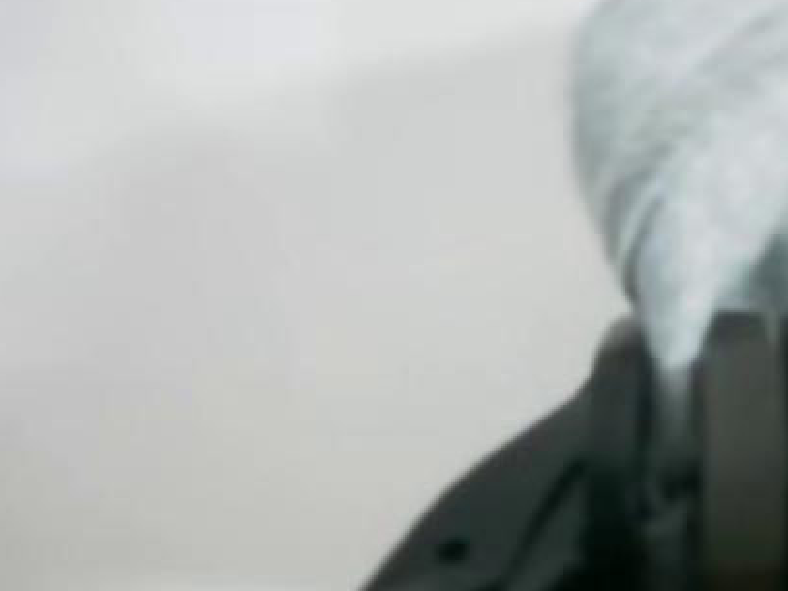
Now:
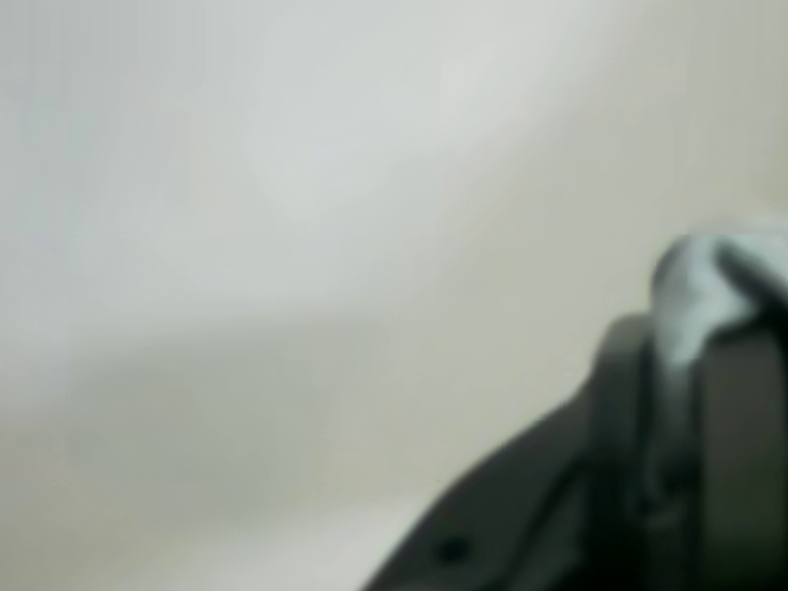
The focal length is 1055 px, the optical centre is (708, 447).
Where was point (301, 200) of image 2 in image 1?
[312, 54]
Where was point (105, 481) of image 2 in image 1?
[130, 409]
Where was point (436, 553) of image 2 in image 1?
on the gripper
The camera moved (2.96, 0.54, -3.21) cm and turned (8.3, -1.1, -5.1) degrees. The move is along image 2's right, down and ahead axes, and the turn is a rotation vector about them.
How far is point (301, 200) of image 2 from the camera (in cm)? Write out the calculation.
Match in image 1: (312, 54)
Lens distortion: small
Corrected for the turn = (312, 54) rotated by (-8.3, 1.1, 5.1) degrees = (380, 191)
Parallax in x = 380 − 301 = 79 px
Pixels from centre = 380 − 708 = -328 px
Depth = (focal length × move right − pixels from centre × move ahead) / parallax = (1055 × 2.96 − (-328) × (-3.21)) / 79 = (3122.8 − 1052.88) / 79 = 2069.92 / 79 = 26.2 cm
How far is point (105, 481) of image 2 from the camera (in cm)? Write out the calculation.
Match in image 1: (130, 409)
Lens distortion: small
Corrected for the turn = (130, 409) rotated by (-8.3, 1.1, 5.1) degrees = (154, 512)
Parallax in x = 154 − 105 = 49 px
Pixels from centre = 154 − 708 = -554 px
Depth = (focal length × move right − pixels from centre × move ahead) / parallax = (1055 × 2.96 − (-554) × (-3.21)) / 49 = (3122.8 − 1778.34) / 49 = 1344.46 / 49 = 27.4 cm
